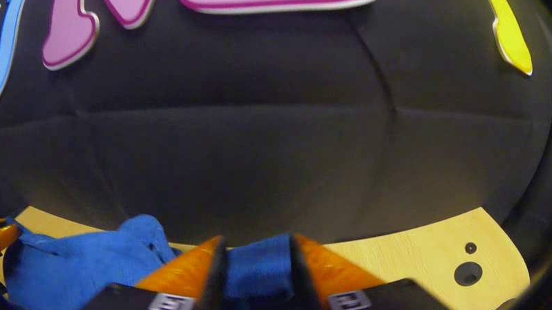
Give the depth of the spot at (x=237, y=27) relative to the camera. Answer: 0.138 m.
Need depth of the light wooden table @ (x=408, y=266) from the camera. Answer: 0.230 m.
How far away from the viewer does the spot at (x=171, y=196) sit? Answer: 0.235 m.
What is the Euclidean distance between the spot at (x=171, y=196) and the light wooden table @ (x=408, y=266)? Answer: 0.331 m.
Can you tell if the spot at (x=371, y=86) is closer to the camera than the spot at (x=131, y=291)? Return a boolean. Answer: False
Measure the straight-line distance from the spot at (x=419, y=141) to the spot at (x=237, y=27). Answer: 0.207 m.
Compute the depth of the spot at (x=403, y=130) in camera coordinates. Answer: 0.188 m.
Let me know the depth of the spot at (x=419, y=141). Answer: 0.195 m.
